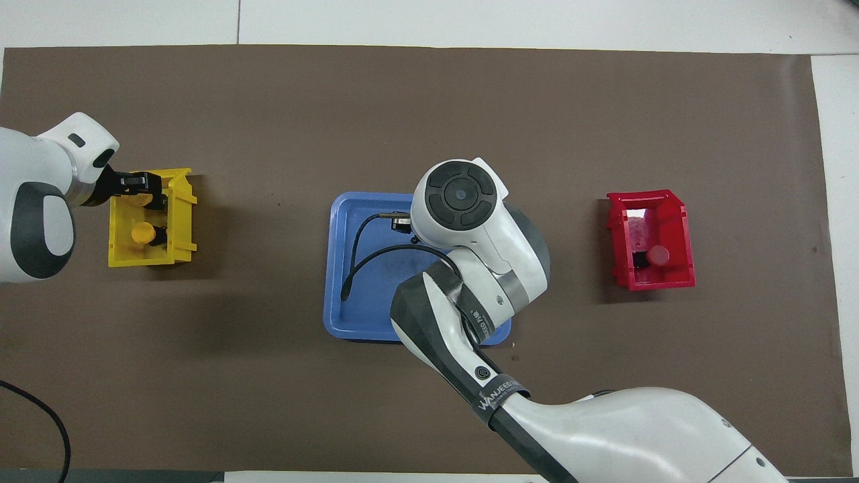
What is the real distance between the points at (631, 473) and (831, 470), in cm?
76.5
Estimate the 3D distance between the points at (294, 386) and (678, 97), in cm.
90.6
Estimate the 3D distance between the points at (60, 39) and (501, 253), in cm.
101.7
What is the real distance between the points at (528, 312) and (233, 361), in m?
0.543
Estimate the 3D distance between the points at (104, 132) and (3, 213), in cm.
16.8
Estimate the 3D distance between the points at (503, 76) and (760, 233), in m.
0.562
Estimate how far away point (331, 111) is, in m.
0.887
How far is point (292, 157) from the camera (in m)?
0.880
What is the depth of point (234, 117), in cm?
88.2
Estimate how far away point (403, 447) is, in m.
0.814
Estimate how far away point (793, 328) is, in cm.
84.3
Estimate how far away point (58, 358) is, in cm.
83.8
